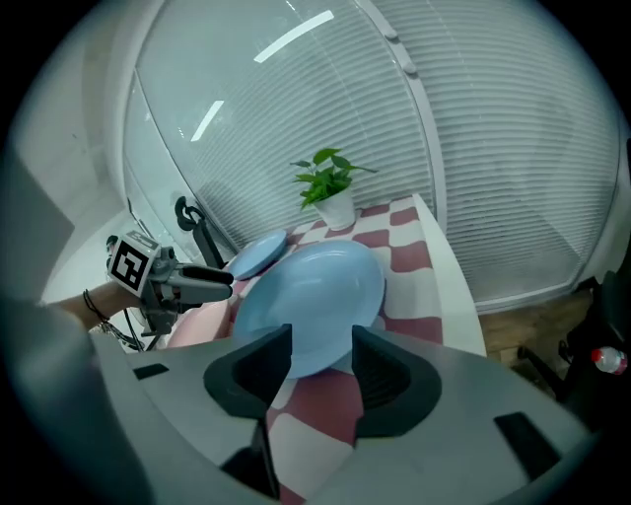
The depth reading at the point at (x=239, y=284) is 0.415 metres.
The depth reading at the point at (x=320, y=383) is 0.127 metres.
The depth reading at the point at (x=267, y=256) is 0.392 metres.
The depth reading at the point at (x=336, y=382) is 0.122 metres.
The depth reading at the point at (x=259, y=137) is 0.441 metres.
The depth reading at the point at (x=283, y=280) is 0.310 metres.
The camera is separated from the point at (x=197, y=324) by 0.313 metres.
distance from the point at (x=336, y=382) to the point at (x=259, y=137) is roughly 0.676 metres
